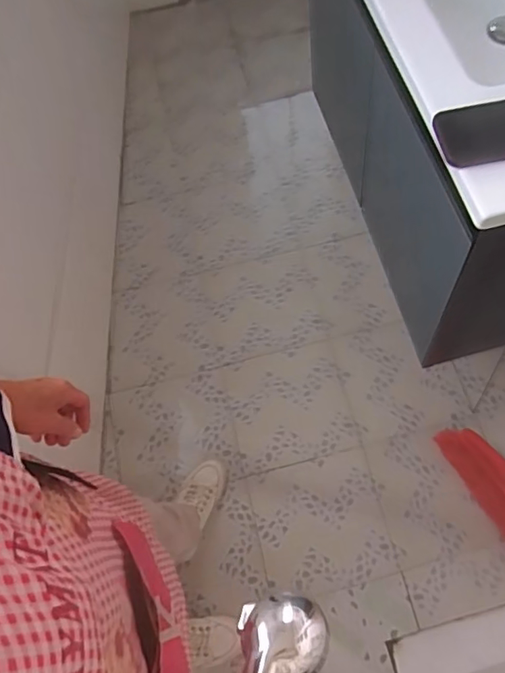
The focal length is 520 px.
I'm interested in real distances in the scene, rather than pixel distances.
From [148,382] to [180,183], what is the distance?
0.674 metres

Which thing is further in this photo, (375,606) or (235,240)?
(235,240)

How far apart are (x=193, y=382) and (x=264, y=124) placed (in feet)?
3.123

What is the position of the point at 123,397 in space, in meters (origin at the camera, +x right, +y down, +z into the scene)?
(-0.338, 0.162, 1.412)

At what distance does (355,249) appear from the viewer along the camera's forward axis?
1472mm

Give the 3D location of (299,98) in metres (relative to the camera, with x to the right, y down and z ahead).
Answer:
(0.165, -0.819, 1.775)

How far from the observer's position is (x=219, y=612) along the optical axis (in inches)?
46.01

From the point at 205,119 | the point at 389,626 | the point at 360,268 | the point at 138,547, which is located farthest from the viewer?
the point at 205,119

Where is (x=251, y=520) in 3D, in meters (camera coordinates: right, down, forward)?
(0.000, 0.443, 1.246)

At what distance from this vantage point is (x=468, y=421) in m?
1.270

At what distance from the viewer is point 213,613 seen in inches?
46.06

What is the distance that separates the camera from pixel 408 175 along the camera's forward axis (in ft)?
4.337

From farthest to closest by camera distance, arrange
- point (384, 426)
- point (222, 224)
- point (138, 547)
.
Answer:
point (222, 224), point (384, 426), point (138, 547)

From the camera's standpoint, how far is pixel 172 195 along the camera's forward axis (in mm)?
1688

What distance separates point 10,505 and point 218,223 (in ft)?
4.541

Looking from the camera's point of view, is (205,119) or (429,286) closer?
(429,286)

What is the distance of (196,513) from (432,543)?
22.17 inches

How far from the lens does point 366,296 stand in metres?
1.418

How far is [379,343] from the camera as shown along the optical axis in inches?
54.13

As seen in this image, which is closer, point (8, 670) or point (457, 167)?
point (8, 670)

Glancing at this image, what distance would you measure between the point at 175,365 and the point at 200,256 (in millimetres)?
349

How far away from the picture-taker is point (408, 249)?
1.366 metres

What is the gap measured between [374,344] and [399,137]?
0.546m
